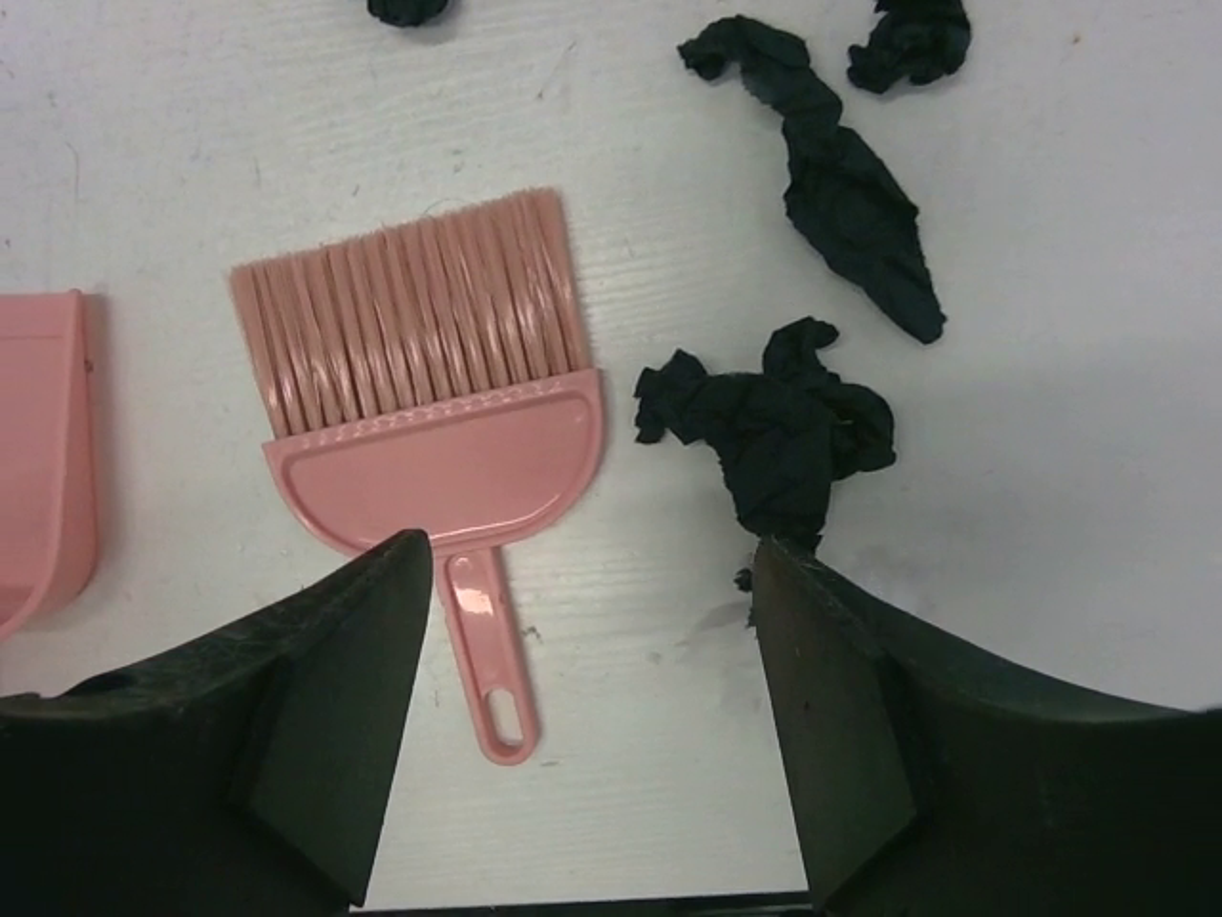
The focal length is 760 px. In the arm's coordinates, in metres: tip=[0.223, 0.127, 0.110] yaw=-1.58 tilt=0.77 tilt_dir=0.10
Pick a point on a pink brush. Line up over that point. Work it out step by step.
Pink brush: pixel (430, 386)
Where the gripper would land: (631, 477)
Gap right in the picture ≈ -0.069 m
Gap up in the picture ≈ 0.030 m
Picture right, in the arm's axes = (cos(yaw), sin(yaw)) = (cos(-1.58), sin(-1.58)) = (-0.009, -1.000)
Picture up, in the arm's axes = (-sin(yaw), cos(yaw)) = (1.000, -0.009)
Move = gap right × picture right + gap up × picture up = -0.069 × (-0.009, -1.000) + 0.030 × (1.000, -0.009) = (0.031, 0.069) m
New position = tip + move = (0.223, 0.127) + (0.031, 0.069) = (0.254, 0.196) m
Length of the move = √(0.031² + 0.069²) = 0.076 m
Lined up already (within 0.02 m)? 0.076 ≥ 0.02, so no
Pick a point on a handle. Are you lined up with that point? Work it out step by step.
Handle: pixel (482, 621)
Where the gripper would land: (631, 477)
Gap right in the picture ≈ -0.053 m
Gap up in the picture ≈ -0.052 m
Picture right, in the arm's axes = (cos(yaw), sin(yaw)) = (cos(-1.58), sin(-1.58)) = (-0.009, -1.000)
Picture up, in the arm's axes = (-sin(yaw), cos(yaw)) = (1.000, -0.009)
Move = gap right × picture right + gap up × picture up = -0.053 × (-0.009, -1.000) + (-0.052) × (1.000, -0.009) = (-0.052, 0.053) m
New position = tip + move = (0.223, 0.127) + (-0.052, 0.053) = (0.171, 0.180) m
Length of the move = √((-0.052)² + 0.053²) = 0.074 m
Lined up (within 0.02 m)? 0.074 ≥ 0.02, so no
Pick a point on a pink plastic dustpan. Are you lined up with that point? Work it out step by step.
Pink plastic dustpan: pixel (48, 516)
Where the gripper would land: (631, 477)
Gap right in the picture ≈ -0.219 m
Gap up in the picture ≈ -0.019 m
Picture right, in the arm's axes = (cos(yaw), sin(yaw)) = (cos(-1.58), sin(-1.58)) = (-0.009, -1.000)
Picture up, in the arm's axes = (-sin(yaw), cos(yaw)) = (1.000, -0.009)
Move = gap right × picture right + gap up × picture up = -0.219 × (-0.009, -1.000) + (-0.019) × (1.000, -0.009) = (-0.017, 0.219) m
New position = tip + move = (0.223, 0.127) + (-0.017, 0.219) = (0.206, 0.346) m
Length of the move = √((-0.017)² + 0.219²) = 0.220 m
Lined up (within 0.02 m)? 0.220 ≥ 0.02, so no
